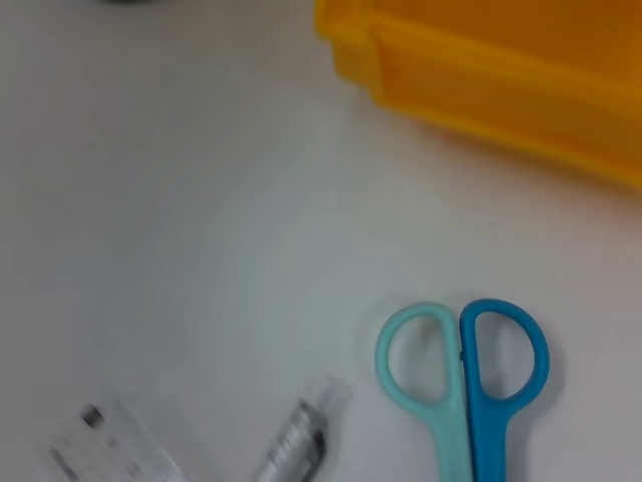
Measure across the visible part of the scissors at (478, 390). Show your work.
Physical size ~ 4.7 cm
Edge pixels: (383, 390), (541, 390)
Apparent size = 541 - 383 = 158 px
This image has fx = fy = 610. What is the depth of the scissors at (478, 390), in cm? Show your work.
Distance = focal length * physical size / apparent size = 610 * 4.7 / 158 = 18.1 cm
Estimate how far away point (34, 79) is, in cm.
23.5
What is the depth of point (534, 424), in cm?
19.3
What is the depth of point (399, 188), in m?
0.213
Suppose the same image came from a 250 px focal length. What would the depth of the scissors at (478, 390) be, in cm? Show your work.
Distance = focal length * physical size / apparent size = 250 * 4.7 / 158 = 7.4 cm
